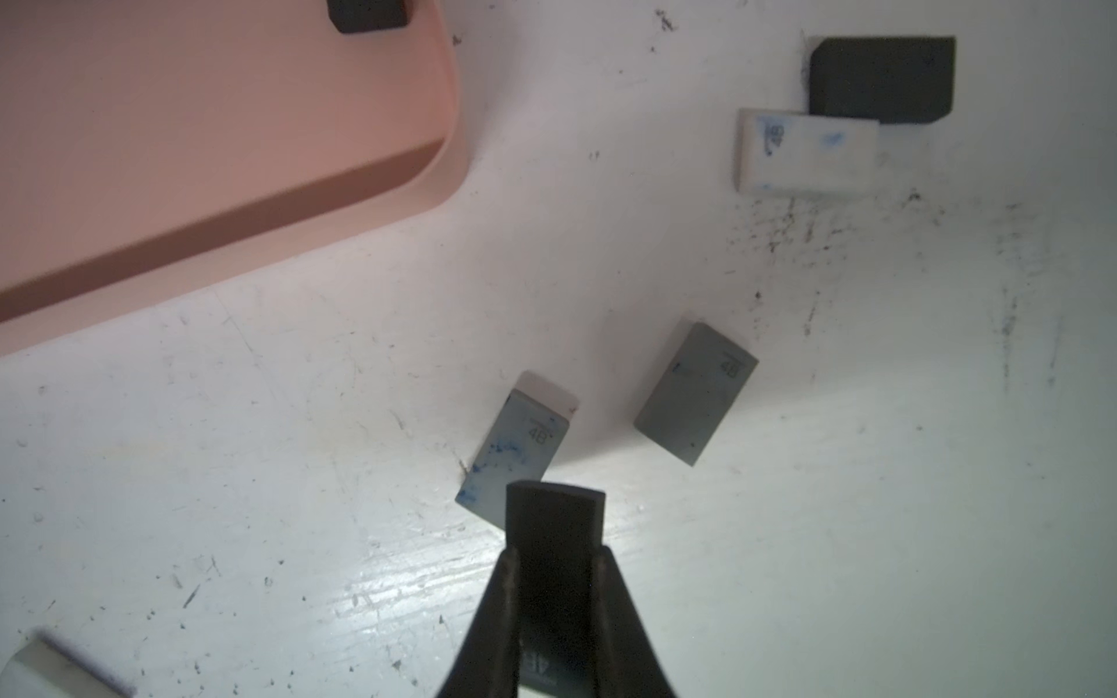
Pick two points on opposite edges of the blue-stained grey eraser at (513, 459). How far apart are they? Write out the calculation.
Actual size ≈ 4.7 cm
Edges: (482, 517), (542, 405)
Size in pixels = √((542 − 482)² + (517 − 405)²) = 127 px
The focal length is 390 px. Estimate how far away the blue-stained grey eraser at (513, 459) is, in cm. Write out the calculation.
Distance from the camera = focal length × actual size ÷ size in pixels = 390 × 4.7 ÷ 127 = 14.4 cm
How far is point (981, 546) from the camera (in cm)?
15.5
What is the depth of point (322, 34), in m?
0.142
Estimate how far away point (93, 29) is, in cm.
14.1
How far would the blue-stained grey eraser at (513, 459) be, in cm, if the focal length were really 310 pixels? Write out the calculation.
Distance from the camera = focal length × actual size ÷ size in pixels = 310 × 4.7 ÷ 127 = 11.5 cm
